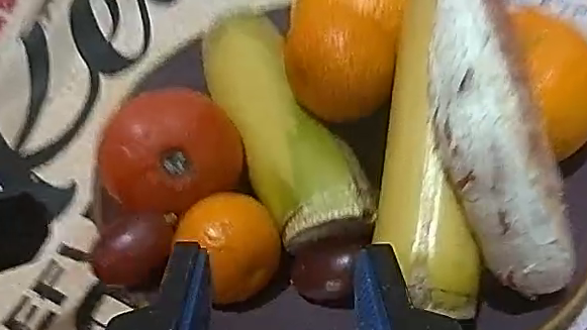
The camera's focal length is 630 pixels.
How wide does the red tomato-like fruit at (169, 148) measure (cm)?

4.6 cm

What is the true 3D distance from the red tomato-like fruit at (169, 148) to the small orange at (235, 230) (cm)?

3.3 cm

